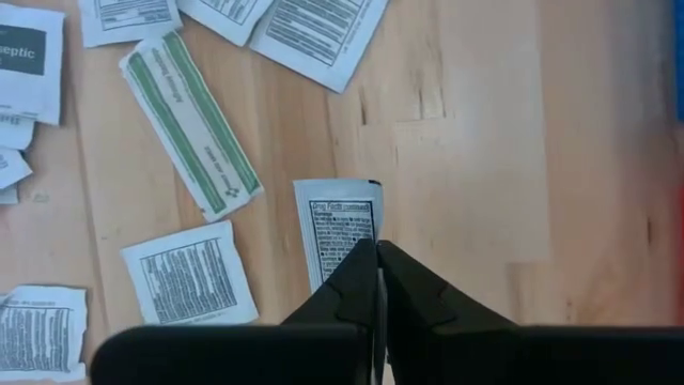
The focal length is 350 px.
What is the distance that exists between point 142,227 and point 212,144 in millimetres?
53

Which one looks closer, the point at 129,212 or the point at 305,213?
the point at 305,213

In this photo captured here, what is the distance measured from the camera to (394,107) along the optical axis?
15.9 cm

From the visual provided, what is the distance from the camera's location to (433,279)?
0.253ft

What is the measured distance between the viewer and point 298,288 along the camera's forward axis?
6.57 inches

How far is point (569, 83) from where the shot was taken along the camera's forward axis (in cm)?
15.5

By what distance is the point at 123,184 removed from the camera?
0.167 meters

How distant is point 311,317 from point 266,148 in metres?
0.115

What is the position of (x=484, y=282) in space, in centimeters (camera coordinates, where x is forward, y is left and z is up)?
(16.3, -6.7, -4.2)

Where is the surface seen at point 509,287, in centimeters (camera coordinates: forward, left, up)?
(16.3, -7.8, -4.4)

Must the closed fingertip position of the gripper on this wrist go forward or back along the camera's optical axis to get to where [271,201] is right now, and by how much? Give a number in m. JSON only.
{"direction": "forward", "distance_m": 0.055}

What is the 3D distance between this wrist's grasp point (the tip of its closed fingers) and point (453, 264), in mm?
70

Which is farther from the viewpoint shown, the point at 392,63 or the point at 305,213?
the point at 392,63

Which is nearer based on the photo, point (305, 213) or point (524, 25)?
point (305, 213)

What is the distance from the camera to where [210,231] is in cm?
16.5

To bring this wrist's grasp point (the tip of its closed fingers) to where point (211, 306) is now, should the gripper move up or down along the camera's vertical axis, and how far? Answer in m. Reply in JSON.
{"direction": "down", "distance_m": 0.036}

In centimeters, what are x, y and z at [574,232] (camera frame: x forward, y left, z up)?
(16.0, -10.7, -1.8)

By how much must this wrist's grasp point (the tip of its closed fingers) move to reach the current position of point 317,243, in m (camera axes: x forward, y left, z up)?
(0.007, 0.019, 0.002)

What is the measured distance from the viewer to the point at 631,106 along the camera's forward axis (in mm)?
155

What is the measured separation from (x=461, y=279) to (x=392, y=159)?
65 mm

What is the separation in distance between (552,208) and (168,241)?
18.1cm

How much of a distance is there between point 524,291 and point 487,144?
0.071 meters

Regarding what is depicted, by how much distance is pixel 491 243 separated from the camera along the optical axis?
0.162 m

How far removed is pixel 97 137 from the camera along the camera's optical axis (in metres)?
0.166

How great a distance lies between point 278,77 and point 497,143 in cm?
10.5
